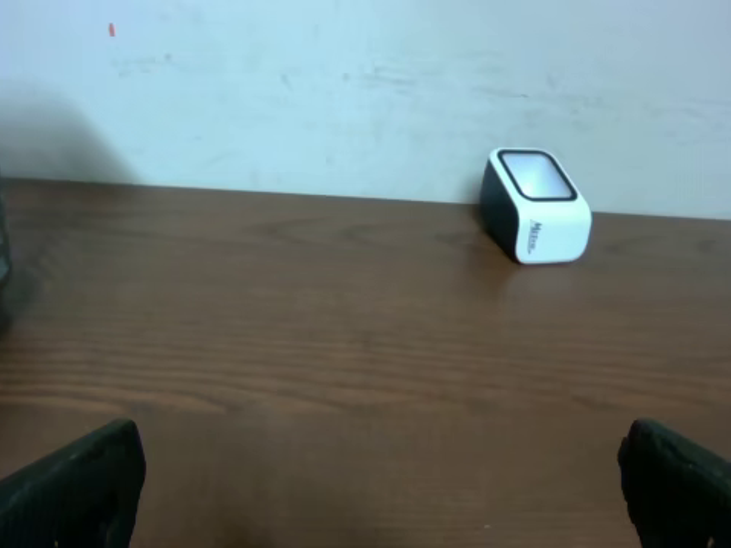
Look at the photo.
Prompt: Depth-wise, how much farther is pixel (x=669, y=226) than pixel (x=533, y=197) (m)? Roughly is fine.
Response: approximately 0.15 m

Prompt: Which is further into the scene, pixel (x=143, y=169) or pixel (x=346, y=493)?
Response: pixel (x=143, y=169)

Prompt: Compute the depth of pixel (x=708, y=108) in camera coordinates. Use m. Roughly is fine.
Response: approximately 0.58 m

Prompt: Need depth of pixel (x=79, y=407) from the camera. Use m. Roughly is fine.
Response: approximately 0.31 m

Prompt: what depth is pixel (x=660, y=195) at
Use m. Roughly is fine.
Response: approximately 0.64 m

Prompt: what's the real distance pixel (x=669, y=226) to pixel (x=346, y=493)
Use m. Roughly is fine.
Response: approximately 0.59 m

